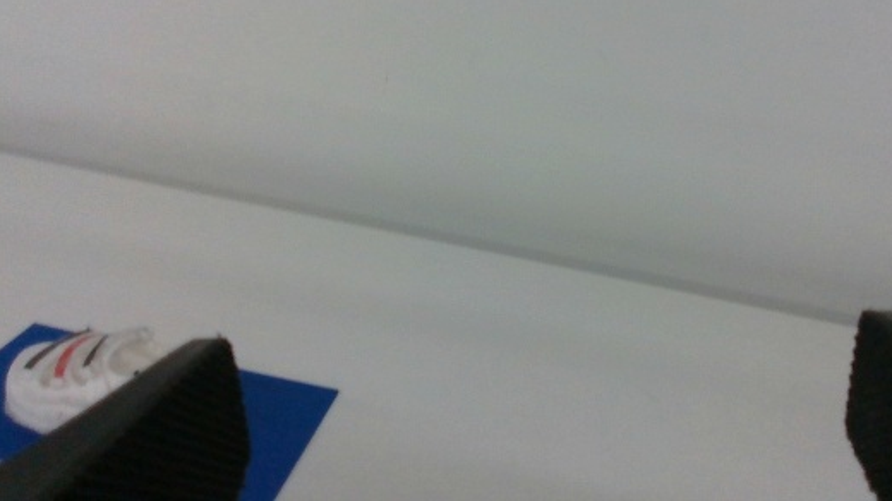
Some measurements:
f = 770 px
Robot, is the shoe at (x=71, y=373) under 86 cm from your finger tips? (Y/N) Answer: Y
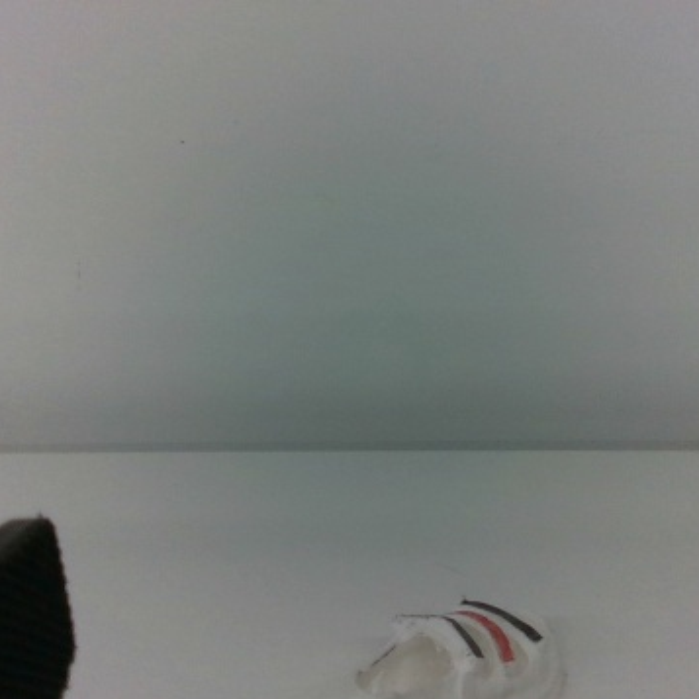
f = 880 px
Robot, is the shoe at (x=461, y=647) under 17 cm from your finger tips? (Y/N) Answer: N
